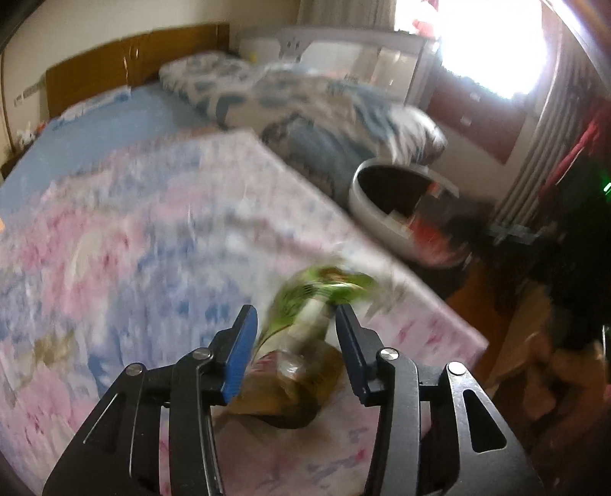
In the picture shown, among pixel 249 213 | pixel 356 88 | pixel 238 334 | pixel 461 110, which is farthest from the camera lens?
pixel 461 110

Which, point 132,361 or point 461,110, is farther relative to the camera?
point 461,110

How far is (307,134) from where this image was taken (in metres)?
0.454

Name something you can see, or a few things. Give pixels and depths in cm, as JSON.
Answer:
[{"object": "bin", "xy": [363, 206], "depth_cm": 26.1}]

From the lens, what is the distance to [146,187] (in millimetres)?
265

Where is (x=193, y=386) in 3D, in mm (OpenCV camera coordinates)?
(-31, 42, 59)

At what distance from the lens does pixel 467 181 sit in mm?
1211

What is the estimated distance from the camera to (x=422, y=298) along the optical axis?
0.614 ft

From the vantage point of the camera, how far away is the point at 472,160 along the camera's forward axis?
1.116m

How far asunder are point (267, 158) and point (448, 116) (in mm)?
1533

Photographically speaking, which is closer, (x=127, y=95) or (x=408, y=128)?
(x=408, y=128)

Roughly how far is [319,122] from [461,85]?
1362 mm

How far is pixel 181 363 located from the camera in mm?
68

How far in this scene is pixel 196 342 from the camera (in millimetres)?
149

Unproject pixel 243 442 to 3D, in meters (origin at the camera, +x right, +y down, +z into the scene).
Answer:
(-0.031, 0.117, 0.107)

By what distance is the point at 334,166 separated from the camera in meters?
0.435

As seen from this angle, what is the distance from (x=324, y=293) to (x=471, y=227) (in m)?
0.105

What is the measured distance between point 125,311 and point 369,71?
1.157m
